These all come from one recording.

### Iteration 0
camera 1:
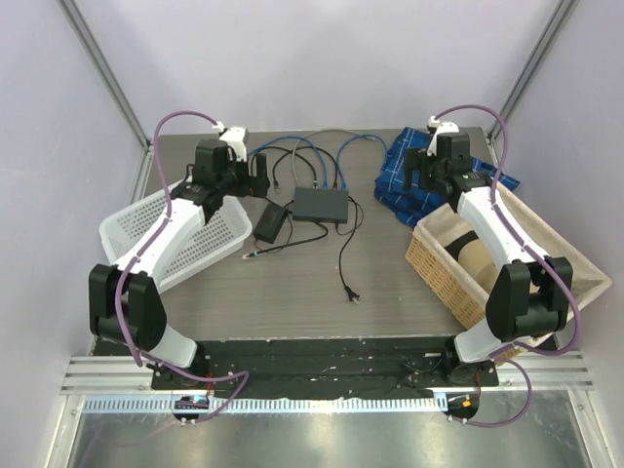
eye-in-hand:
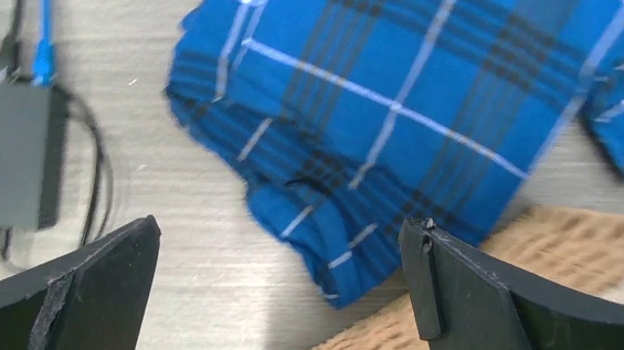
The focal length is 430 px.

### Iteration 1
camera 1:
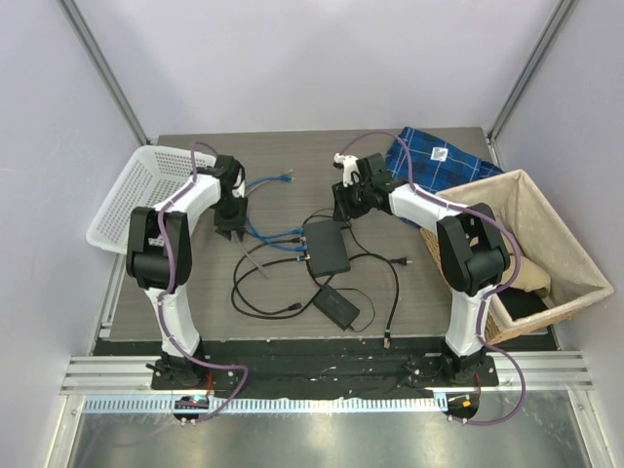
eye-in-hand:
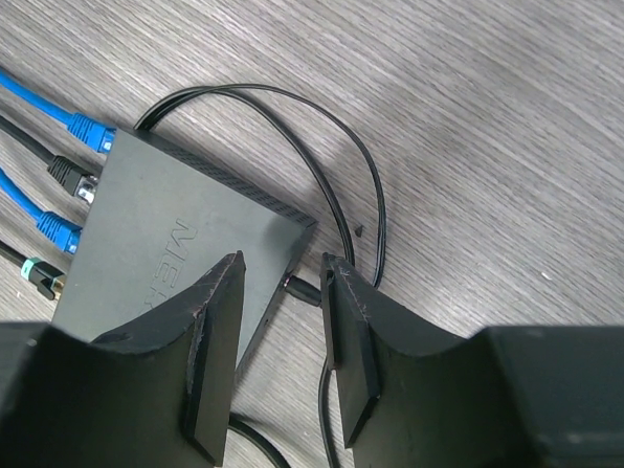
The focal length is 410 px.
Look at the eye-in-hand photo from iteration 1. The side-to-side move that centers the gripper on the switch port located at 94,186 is 9.5 centimetres to the left.
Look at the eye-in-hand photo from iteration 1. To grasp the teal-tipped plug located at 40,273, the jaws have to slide left.
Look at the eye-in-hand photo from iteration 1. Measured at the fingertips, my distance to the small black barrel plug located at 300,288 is 3.6 centimetres.
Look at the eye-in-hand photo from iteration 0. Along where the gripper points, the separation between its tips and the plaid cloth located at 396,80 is 13.8 centimetres.
